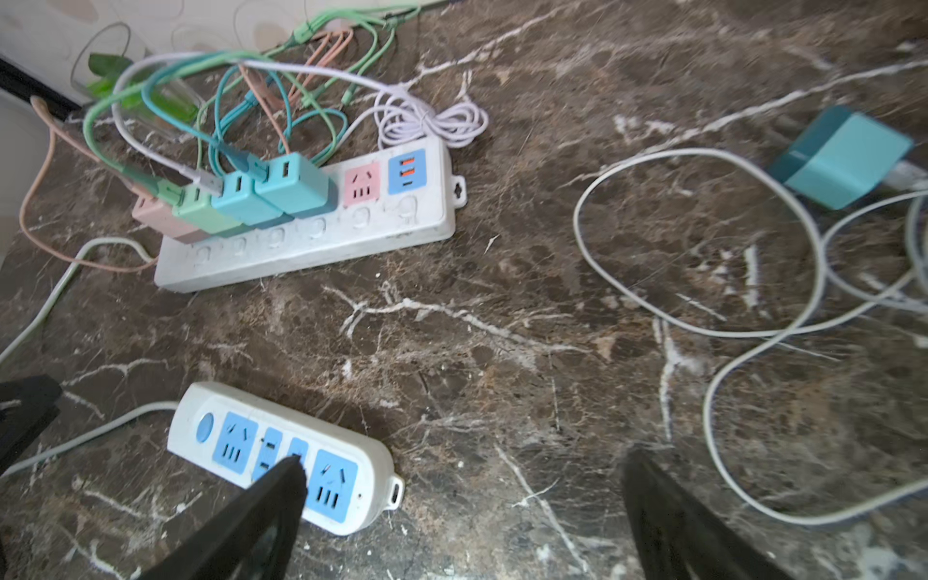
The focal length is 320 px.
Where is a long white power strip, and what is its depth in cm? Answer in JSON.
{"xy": [394, 212], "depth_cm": 25.8}
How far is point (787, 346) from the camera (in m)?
0.19
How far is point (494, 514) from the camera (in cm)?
21.0
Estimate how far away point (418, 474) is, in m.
0.23
